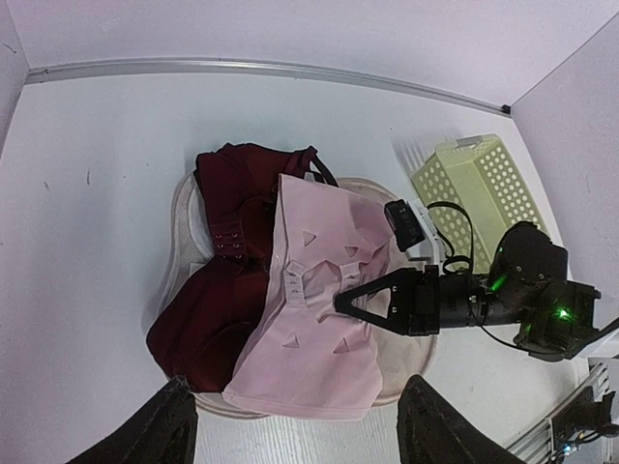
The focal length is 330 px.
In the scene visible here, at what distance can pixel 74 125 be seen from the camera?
37.9 cm

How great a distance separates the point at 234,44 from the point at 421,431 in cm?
56.8

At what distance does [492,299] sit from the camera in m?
0.28

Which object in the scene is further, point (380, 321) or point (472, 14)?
point (472, 14)

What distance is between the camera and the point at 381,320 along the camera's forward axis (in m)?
0.31

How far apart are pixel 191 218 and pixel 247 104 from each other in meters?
0.21

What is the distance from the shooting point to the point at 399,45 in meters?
0.54

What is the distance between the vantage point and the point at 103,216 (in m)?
0.35

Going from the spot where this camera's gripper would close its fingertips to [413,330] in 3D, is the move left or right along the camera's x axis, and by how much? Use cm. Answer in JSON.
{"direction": "right", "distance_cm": 10.6}

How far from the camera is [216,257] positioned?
0.35m

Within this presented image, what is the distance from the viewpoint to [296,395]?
299mm

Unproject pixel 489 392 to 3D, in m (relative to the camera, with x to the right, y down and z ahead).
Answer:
(0.305, 0.268, 0.428)

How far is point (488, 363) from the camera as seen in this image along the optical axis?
1.464 ft

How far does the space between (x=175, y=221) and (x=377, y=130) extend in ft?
1.19

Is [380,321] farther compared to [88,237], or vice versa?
[88,237]

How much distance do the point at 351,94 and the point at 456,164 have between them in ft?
0.76

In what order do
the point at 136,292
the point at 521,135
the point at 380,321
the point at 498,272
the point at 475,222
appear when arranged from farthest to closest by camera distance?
1. the point at 521,135
2. the point at 475,222
3. the point at 136,292
4. the point at 380,321
5. the point at 498,272

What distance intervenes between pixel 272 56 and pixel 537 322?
55.4cm

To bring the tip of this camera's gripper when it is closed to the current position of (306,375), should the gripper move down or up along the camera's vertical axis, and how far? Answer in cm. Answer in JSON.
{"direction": "down", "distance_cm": 9.6}

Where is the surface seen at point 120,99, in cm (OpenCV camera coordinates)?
(-26.9, -19.0, 41.6)

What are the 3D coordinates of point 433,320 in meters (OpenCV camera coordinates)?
(0.122, 0.086, 0.280)

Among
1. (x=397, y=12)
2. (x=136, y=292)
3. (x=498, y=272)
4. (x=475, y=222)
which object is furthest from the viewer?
(x=475, y=222)

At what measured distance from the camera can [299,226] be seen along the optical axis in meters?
0.36

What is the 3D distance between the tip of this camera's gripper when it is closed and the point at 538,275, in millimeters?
235

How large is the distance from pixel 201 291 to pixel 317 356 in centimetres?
13.5

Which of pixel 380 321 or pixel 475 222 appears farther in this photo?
pixel 475 222

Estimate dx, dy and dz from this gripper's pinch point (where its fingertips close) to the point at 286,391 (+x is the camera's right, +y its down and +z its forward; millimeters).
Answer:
(-13, 110, 205)
